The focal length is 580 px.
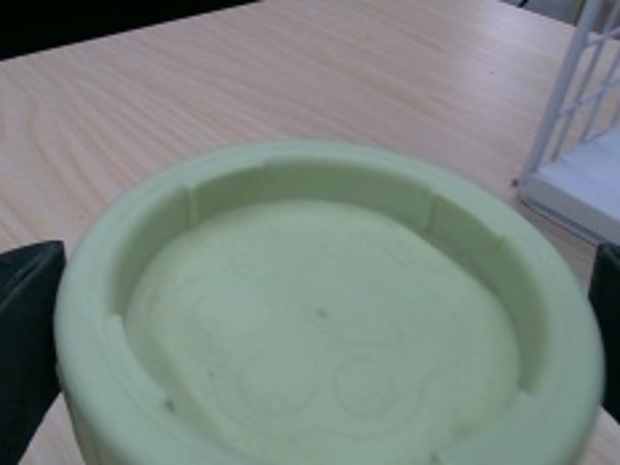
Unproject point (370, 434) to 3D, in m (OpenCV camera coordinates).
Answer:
(0.007, 0.025, 0.073)

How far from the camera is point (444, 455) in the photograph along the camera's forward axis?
6.2 cm

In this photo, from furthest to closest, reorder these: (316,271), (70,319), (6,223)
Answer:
(6,223) > (316,271) > (70,319)

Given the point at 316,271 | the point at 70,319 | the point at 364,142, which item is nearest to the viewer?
the point at 70,319

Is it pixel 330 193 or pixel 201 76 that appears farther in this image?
pixel 201 76

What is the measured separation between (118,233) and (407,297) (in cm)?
4.4

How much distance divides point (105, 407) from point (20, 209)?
17.6 cm

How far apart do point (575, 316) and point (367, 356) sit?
0.028 meters

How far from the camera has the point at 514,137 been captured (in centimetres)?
28.2

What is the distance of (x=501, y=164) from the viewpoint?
0.263 metres

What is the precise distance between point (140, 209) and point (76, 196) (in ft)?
0.484

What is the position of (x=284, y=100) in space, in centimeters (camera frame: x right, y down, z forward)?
(-1.3, -6.8, 29.7)

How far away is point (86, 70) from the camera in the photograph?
0.306m

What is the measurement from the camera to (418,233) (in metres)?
0.101

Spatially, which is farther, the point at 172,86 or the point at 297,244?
the point at 172,86

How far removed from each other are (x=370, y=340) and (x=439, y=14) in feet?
1.250

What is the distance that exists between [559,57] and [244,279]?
341 mm

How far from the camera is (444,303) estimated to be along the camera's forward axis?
0.090 m

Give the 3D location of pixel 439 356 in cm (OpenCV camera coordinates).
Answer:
(1.8, 1.7, 8.2)

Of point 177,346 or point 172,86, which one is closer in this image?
point 177,346

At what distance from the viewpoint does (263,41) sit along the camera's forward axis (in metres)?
0.355

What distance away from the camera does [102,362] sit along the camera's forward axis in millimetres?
66

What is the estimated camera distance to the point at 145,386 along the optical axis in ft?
0.211
